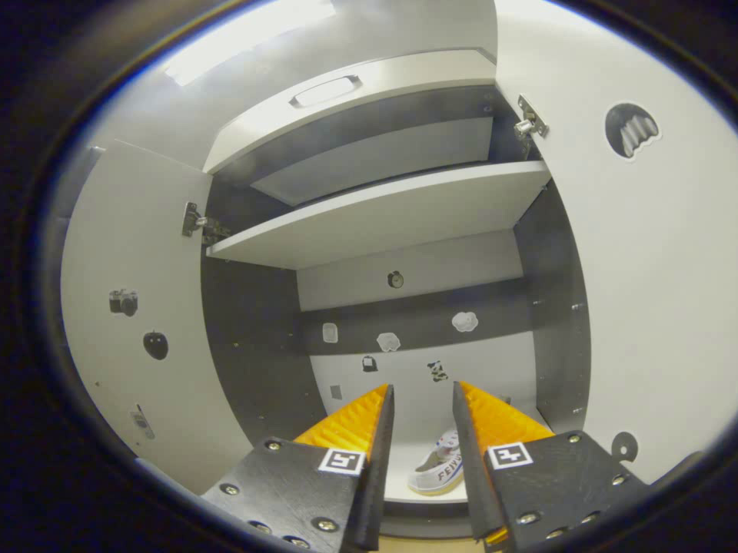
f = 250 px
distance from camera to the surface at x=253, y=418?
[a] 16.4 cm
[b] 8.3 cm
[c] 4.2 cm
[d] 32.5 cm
[d]
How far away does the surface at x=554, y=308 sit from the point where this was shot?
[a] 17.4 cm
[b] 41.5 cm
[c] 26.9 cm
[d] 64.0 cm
[c]
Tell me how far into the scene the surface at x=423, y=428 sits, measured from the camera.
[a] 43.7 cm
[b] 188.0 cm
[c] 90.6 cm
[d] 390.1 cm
[a]
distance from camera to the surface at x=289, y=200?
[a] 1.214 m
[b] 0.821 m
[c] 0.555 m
[c]
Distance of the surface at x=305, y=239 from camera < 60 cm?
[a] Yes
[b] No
[a]
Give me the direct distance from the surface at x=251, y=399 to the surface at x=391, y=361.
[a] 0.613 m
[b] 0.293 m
[b]
